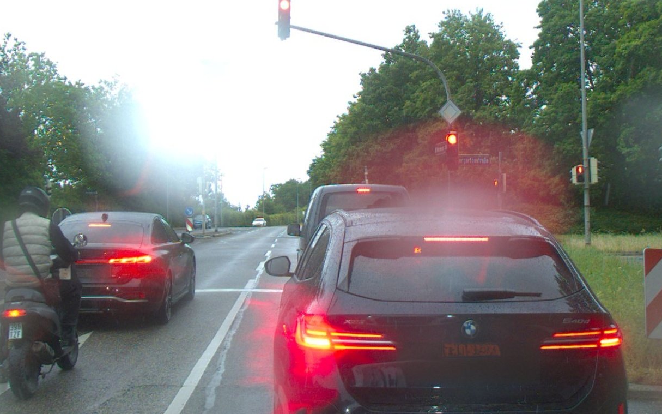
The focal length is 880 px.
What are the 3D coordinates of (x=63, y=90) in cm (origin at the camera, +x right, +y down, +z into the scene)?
(-2148, -888, 7074)

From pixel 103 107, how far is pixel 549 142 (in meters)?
44.3

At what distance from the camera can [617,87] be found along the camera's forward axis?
45417mm

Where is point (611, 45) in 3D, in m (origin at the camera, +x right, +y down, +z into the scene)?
(14.87, -8.13, 46.48)

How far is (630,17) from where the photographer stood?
150ft

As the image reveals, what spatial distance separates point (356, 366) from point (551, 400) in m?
0.92

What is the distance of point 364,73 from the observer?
73.1 metres

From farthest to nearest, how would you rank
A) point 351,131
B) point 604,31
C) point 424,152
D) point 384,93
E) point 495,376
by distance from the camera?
point 351,131 > point 384,93 > point 424,152 > point 604,31 > point 495,376

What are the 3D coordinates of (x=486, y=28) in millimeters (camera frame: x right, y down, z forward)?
(10566, -11573, 59699)

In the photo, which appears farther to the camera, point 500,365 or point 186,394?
point 186,394

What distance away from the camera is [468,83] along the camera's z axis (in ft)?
191

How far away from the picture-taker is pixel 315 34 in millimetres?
19604

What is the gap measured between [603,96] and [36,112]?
4397 cm

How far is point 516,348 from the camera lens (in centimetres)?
415

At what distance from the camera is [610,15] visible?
48.5m

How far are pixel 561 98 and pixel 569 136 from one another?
204 centimetres

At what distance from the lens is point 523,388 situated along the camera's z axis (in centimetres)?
413

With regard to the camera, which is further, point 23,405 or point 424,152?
point 424,152

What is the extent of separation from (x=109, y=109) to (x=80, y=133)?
16.6ft

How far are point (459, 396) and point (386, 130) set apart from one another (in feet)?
208

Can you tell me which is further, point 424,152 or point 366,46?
point 424,152

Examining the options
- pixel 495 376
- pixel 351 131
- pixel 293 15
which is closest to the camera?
pixel 495 376

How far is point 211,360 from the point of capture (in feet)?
29.5
